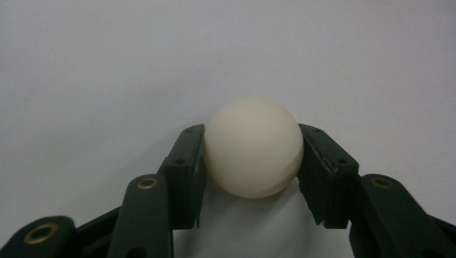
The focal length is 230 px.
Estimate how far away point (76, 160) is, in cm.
10.5
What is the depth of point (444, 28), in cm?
19.3
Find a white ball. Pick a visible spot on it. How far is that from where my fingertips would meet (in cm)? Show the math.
Where the fingertips would meet: at (247, 144), depth ≈ 11.4 cm
White ball: at (254, 145), depth ≈ 6.7 cm
Ahead = object depth - fingertip depth = 6.7 - 11.4 = -4.7 cm
Right of the fingertips ≈ -0.2 cm
Down from the fingertips ≈ -0.3 cm
Total distance = √(ahead² + right² + down²) = √((-4.7)² + (-0.2)² + (-0.3)²) = 4.7 cm
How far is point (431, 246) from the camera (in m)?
0.045
